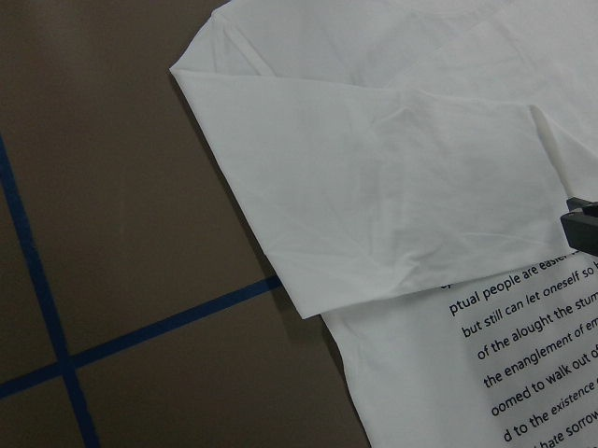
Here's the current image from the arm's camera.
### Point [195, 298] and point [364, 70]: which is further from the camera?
point [364, 70]

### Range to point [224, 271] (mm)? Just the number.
348

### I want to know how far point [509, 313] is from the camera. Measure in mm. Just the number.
384

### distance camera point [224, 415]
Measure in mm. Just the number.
327

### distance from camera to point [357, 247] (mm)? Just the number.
363

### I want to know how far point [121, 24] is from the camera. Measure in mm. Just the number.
377

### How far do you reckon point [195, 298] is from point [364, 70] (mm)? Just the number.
257

